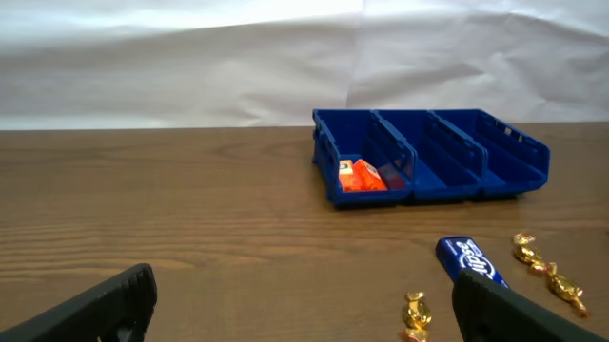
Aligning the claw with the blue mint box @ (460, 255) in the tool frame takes 0.15 m right and 0.14 m down.
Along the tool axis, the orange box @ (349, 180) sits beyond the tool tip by 0.29 m.
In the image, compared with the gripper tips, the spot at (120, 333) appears lower.
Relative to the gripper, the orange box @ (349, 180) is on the right.
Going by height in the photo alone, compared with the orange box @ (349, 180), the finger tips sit lower.
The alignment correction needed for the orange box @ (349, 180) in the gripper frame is 0.05 m right and 0.12 m down.
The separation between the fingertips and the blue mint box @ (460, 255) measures 0.28 m.
